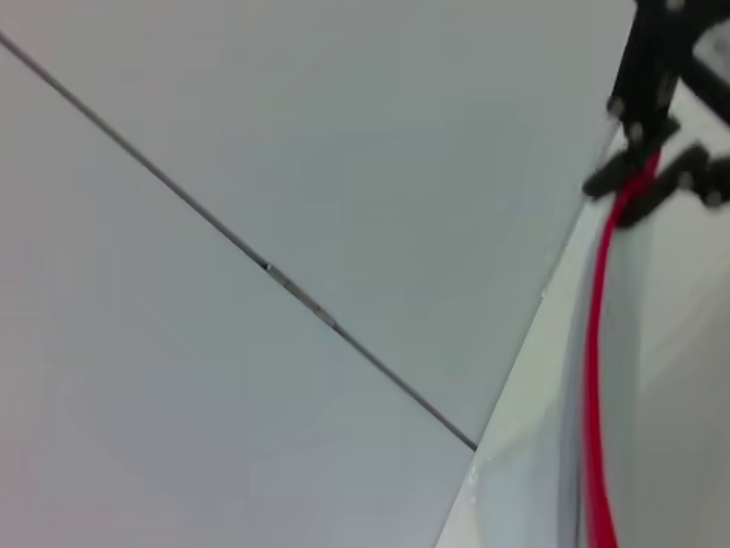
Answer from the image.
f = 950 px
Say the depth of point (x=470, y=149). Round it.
49 cm

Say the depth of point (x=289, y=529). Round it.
42 cm

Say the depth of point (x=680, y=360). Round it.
44 cm

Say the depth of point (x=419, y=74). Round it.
46 cm

